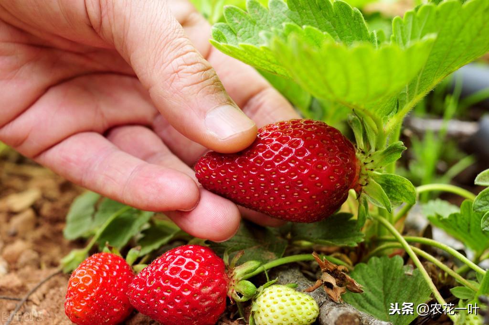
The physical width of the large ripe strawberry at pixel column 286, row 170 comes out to 36 millimetres.
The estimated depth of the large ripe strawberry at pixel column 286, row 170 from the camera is 244 millimetres.
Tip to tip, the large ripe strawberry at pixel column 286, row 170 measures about 58 millimetres.
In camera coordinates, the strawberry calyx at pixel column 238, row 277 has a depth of 249 millimetres.
